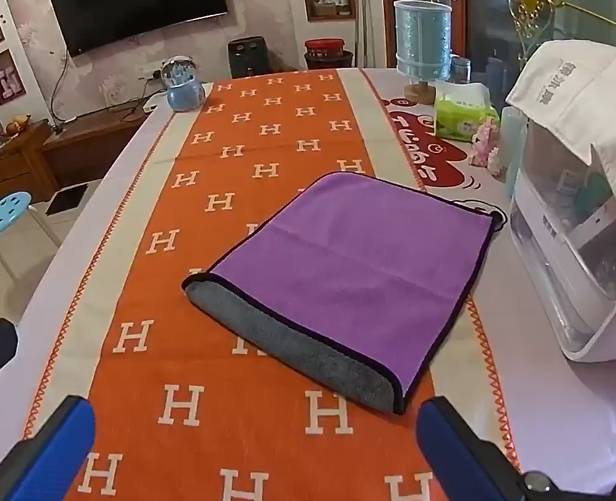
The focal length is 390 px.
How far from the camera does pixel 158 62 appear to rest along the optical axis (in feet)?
7.11

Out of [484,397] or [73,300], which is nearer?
[484,397]

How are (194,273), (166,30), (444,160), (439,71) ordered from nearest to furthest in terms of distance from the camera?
(194,273) → (444,160) → (439,71) → (166,30)

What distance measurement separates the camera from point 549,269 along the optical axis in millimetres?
428

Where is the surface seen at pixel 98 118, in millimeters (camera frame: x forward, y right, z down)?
(2204, -1372, -930)

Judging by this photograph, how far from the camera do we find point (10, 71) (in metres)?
1.92

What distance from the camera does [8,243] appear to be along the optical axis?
191.3 cm

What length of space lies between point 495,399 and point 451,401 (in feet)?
0.16

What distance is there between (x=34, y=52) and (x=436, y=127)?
2.71 m

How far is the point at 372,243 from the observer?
506 mm

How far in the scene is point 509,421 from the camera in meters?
0.32

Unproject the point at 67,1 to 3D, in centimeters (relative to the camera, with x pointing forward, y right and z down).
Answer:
(170.6, -143.3, -166.0)

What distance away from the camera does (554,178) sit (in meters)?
0.39

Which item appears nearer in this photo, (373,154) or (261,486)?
(261,486)

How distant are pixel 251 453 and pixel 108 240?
425 mm

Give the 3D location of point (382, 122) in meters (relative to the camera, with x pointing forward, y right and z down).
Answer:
(0.793, 0.166, -0.278)

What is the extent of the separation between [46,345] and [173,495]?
28.4cm

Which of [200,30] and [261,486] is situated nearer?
[261,486]

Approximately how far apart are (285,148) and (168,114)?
1.436 ft

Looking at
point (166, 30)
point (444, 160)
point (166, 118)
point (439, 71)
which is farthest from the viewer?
point (166, 30)

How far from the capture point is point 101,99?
89.44 inches

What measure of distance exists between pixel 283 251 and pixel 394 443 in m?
0.28

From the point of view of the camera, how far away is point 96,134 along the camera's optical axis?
6.811ft
